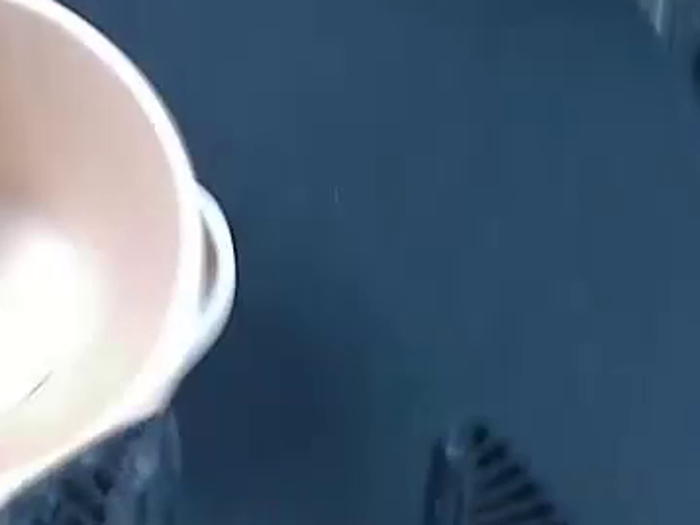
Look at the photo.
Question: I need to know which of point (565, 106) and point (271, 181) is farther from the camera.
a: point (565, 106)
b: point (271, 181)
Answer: a

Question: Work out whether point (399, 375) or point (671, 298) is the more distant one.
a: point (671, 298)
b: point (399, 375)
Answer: a

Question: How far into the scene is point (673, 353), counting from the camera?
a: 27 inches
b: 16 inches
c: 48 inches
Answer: b

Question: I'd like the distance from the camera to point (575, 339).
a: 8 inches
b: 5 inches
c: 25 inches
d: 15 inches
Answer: d

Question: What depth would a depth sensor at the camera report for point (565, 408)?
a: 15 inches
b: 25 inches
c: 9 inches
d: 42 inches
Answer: a

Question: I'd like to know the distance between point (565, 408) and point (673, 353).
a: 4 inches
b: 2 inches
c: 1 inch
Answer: b

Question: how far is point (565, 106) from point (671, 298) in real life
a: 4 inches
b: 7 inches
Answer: a

